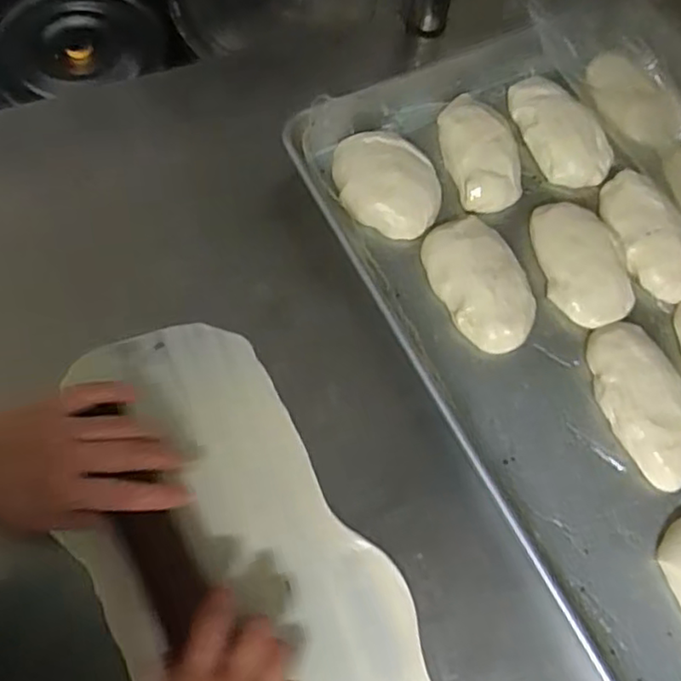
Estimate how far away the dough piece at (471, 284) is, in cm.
54.3
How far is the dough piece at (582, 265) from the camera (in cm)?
55.2
